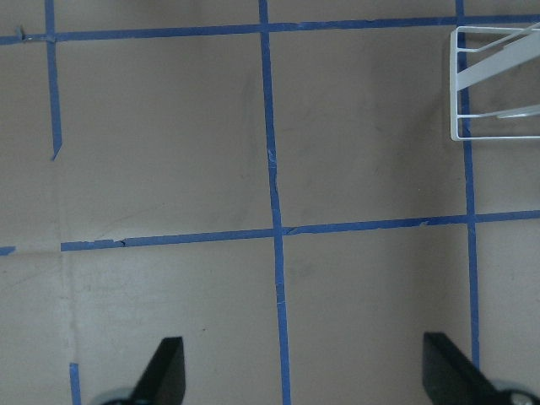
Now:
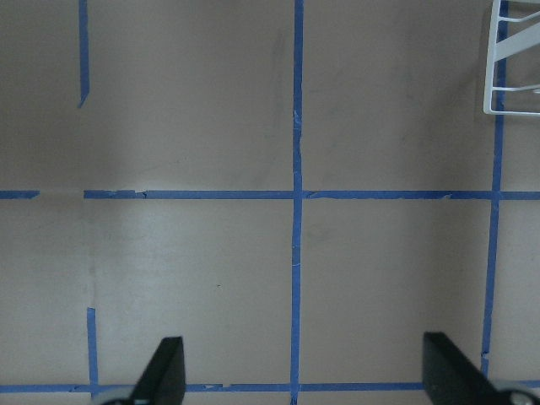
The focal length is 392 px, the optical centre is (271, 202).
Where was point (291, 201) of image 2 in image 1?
[271, 238]
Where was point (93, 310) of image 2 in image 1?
[75, 365]
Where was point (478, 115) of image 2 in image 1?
[447, 142]
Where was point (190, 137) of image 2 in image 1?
[166, 183]
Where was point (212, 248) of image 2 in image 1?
[195, 292]
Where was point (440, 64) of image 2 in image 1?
[406, 96]
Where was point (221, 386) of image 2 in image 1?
out of view
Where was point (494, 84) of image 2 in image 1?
[459, 112]
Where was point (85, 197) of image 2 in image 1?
[62, 249]
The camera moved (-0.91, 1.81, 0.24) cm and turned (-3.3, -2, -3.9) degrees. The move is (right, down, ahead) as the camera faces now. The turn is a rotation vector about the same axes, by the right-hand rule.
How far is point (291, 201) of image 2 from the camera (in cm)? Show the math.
Match in image 1: (271, 238)
Lens distortion: small
With the camera's turn undone = (271, 238) rotated by (3.3, 2, 3.9) degrees = (283, 216)
Parallax in y = 216 - 201 = 15 px
Pixels from centre = 216 - 202 = 14 px
Depth = (focal length · move down - pixels from centre · move ahead) / parallax = (392 · 1.81 - 14 · 0.24) / 15 = (709.52 - 3.36) / 15 = 706.16 / 15 = 47.1 cm
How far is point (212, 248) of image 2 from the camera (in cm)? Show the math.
Match in image 1: (195, 292)
Lens distortion: small
With the camera's turn undone = (195, 292) rotated by (3.3, 2, 3.9) degrees = (205, 263)
Parallax in y = 263 - 248 = 15 px
Pixels from centre = 263 - 202 = 61 px
Depth = (focal length · move down - pixels from centre · move ahead) / parallax = (392 · 1.81 - 61 · 0.24) / 15 = (709.52 - 14.64) / 15 = 694.88 / 15 = 46.3 cm
